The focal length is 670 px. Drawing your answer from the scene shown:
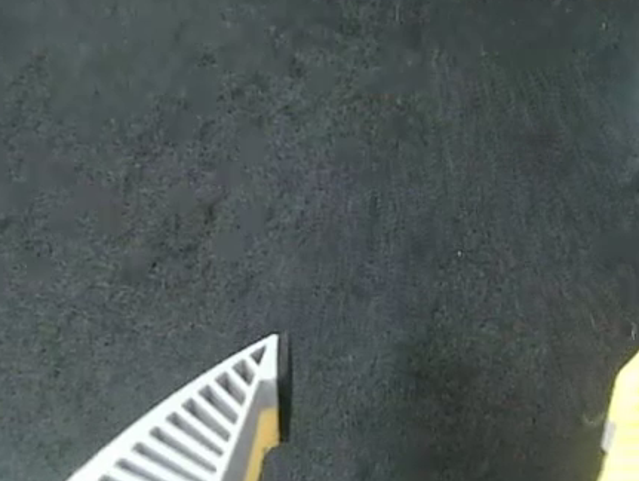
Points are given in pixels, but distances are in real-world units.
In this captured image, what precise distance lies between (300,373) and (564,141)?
0.096m

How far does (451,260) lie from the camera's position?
179 mm

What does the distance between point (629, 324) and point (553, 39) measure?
8.4cm

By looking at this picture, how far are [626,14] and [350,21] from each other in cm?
8.0

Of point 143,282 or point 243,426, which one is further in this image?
point 143,282

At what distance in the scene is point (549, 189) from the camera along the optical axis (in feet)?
0.599

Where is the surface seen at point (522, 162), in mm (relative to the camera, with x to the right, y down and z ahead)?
(56, -21, 186)

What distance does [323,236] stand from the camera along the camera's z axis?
183 millimetres

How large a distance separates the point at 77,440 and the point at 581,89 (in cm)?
16.5

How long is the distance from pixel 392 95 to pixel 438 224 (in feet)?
0.135

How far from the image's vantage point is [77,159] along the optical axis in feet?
0.643

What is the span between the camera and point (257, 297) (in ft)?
0.588

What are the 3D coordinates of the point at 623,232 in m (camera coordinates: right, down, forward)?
(0.080, -0.002, 0.178)

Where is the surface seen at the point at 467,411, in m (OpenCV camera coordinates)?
(0.037, 0.042, 0.167)

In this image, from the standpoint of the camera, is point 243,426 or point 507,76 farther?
point 507,76

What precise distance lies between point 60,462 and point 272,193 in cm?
8.8

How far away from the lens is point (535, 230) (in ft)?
0.589

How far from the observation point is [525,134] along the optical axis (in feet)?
0.617

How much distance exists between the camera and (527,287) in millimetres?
175

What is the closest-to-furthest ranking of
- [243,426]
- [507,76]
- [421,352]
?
[243,426] < [421,352] < [507,76]

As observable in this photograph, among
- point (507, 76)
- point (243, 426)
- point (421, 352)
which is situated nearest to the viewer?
point (243, 426)

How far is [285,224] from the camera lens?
0.185 meters

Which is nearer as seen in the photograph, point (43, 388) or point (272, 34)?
point (43, 388)
